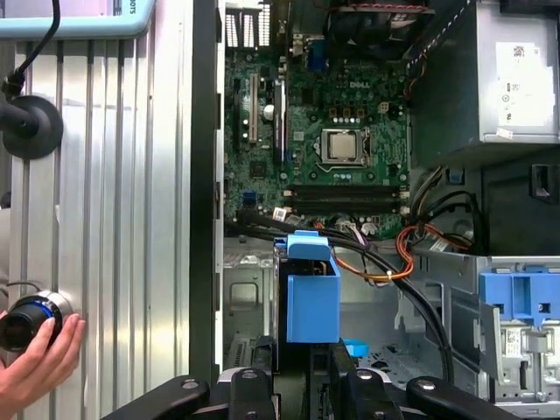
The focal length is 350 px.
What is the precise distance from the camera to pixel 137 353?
1.465 feet

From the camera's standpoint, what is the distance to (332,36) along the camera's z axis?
0.36m

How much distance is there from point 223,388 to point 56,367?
41.0 centimetres

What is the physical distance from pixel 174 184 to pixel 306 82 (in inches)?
8.59

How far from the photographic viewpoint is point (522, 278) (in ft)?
0.99

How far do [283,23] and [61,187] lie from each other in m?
0.35

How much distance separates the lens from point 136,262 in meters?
0.45

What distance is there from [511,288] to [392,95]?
0.28 m

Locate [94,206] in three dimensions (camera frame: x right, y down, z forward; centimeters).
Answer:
(-24.2, -1.1, 44.9)

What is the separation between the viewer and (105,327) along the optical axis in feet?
1.46

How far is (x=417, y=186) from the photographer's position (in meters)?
0.46

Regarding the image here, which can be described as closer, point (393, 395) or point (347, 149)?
point (393, 395)

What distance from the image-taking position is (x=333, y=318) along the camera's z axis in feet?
0.42

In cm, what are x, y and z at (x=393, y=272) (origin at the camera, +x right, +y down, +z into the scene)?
(12.1, 6.2, 37.0)

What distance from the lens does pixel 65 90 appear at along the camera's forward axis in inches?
17.80

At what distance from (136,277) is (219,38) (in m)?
0.31

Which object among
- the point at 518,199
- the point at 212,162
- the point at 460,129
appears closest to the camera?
the point at 212,162

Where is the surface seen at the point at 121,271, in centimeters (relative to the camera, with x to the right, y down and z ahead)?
(-20.7, 7.5, 44.8)

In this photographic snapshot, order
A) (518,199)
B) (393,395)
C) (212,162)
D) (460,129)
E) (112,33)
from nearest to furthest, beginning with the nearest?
(393,395), (212,162), (460,129), (518,199), (112,33)

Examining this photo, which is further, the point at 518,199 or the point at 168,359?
the point at 168,359

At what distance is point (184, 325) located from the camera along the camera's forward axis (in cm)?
44.8

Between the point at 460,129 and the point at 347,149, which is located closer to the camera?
the point at 460,129

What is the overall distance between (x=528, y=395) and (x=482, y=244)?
193 millimetres
